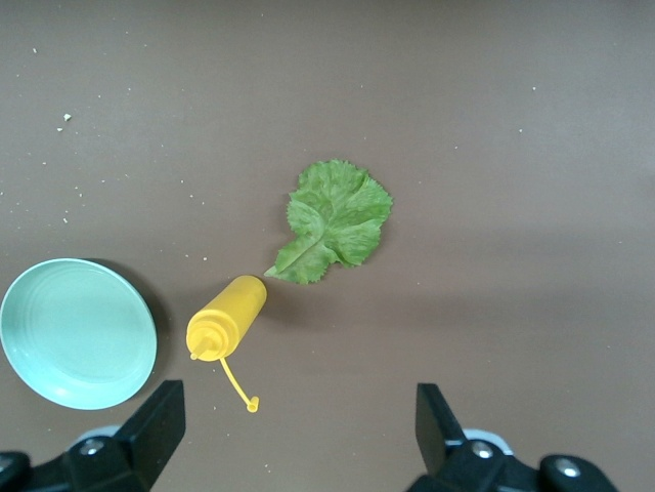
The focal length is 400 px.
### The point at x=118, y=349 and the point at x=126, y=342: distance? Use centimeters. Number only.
1.5

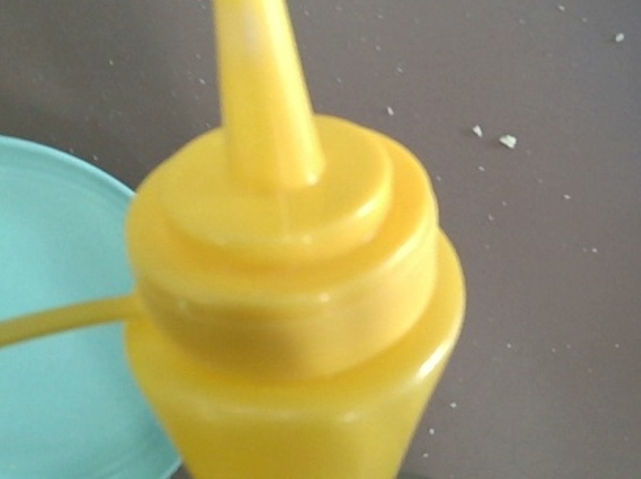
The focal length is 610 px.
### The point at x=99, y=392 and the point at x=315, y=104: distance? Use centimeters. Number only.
18.1

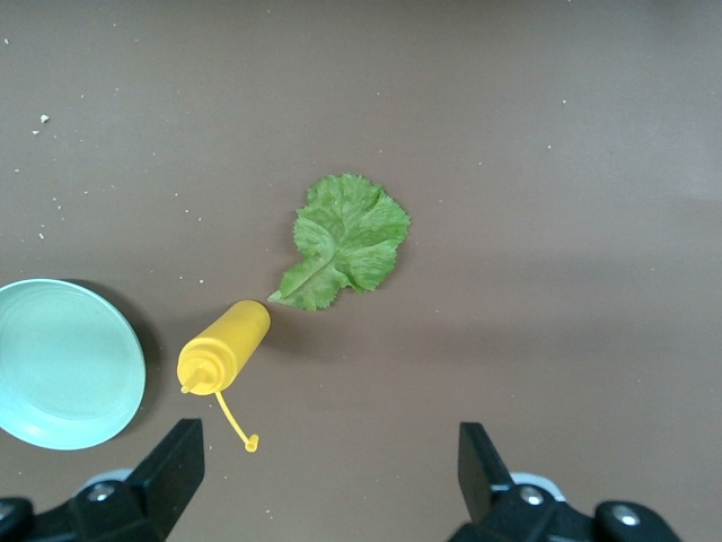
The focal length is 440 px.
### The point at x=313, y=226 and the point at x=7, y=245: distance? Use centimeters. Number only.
34.2

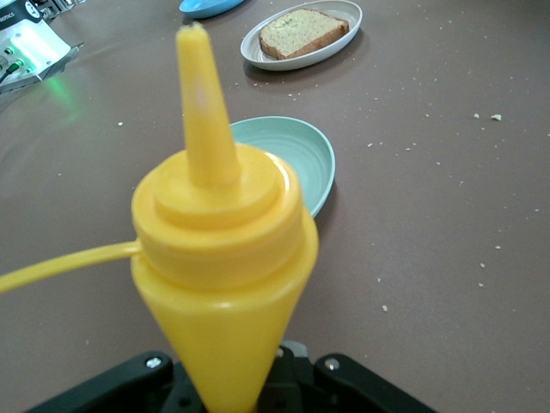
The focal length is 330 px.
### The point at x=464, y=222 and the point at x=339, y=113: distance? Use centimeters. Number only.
20.1

